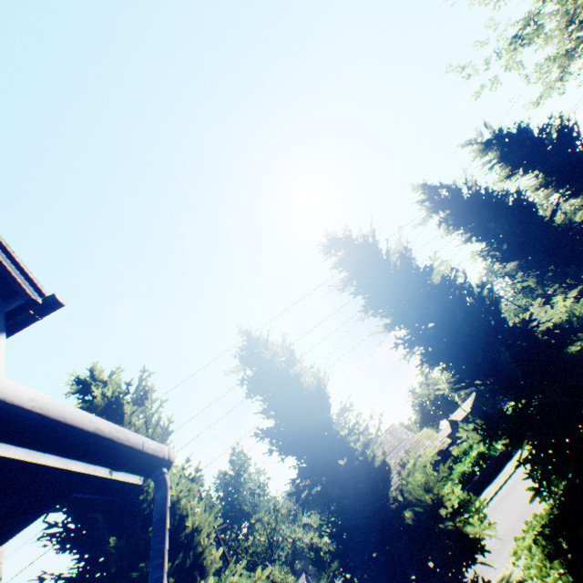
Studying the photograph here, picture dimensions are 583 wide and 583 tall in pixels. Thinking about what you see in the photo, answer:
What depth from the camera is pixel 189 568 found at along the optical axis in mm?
7000

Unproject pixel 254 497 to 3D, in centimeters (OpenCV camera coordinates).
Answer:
(-979, 5477, 7738)

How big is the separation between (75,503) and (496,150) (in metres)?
21.9

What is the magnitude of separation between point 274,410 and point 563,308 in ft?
28.9

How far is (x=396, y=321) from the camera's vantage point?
1027 cm

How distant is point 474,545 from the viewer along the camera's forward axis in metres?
6.02

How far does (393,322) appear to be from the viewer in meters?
10.3

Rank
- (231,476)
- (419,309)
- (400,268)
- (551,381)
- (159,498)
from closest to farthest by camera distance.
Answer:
(159,498), (551,381), (419,309), (400,268), (231,476)

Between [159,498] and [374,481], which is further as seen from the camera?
[374,481]

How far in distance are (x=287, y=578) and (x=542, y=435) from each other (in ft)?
168

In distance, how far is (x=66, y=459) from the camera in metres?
1.80

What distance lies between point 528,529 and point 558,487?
75.8 inches

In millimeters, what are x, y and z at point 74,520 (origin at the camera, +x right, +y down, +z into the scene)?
(-5505, 5805, 7387)

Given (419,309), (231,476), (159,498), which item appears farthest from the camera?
(231,476)

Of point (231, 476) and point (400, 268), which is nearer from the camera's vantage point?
point (400, 268)

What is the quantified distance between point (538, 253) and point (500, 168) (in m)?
7.55

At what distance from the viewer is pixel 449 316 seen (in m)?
9.10

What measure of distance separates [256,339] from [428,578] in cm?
739

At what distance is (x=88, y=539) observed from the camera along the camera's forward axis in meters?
7.48

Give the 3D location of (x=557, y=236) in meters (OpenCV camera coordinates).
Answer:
(9.47, -1.96, 10.36)

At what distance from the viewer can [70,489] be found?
6.16 ft

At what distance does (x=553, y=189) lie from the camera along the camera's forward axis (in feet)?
46.4

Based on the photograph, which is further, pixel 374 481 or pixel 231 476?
pixel 231 476
